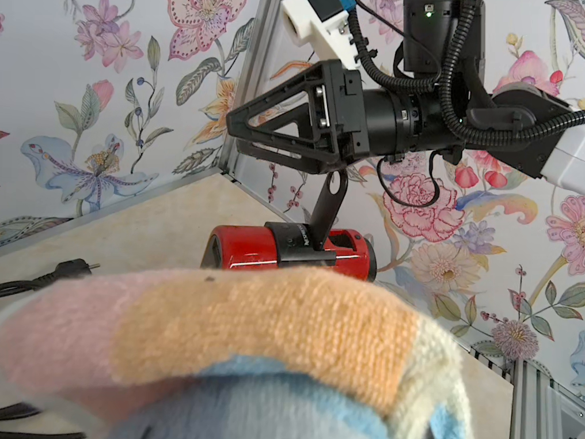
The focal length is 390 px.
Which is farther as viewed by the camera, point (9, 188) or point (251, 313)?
point (9, 188)

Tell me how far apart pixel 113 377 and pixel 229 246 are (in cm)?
32.7

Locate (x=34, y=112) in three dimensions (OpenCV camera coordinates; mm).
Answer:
(-301, -123, 547)

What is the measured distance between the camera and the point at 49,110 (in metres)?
0.559

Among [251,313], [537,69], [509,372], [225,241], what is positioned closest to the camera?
[251,313]

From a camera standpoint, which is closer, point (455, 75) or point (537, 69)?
point (455, 75)

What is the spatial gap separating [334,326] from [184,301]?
0.032 meters

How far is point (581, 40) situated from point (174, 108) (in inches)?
26.33

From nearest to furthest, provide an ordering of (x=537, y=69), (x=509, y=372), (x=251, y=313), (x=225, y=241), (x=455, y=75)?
1. (x=251, y=313)
2. (x=455, y=75)
3. (x=225, y=241)
4. (x=537, y=69)
5. (x=509, y=372)

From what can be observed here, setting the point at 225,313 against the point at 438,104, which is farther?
the point at 438,104

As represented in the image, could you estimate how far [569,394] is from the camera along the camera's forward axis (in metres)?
0.675

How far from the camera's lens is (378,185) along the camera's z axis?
76.2 centimetres

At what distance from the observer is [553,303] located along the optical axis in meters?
0.643

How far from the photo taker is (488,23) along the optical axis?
558 millimetres

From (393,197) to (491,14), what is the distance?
34.0 cm

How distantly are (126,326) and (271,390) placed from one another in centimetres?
3.3

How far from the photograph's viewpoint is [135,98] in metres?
0.648

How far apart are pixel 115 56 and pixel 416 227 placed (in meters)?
0.553

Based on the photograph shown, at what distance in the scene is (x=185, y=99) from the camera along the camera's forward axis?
2.413ft

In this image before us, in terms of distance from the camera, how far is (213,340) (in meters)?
0.082

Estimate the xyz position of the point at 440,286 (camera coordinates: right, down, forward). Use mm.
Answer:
(307, 129, 759)

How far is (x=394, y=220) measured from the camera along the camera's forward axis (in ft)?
2.525

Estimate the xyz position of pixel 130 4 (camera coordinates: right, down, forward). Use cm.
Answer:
(-20.3, -26.5, 55.9)
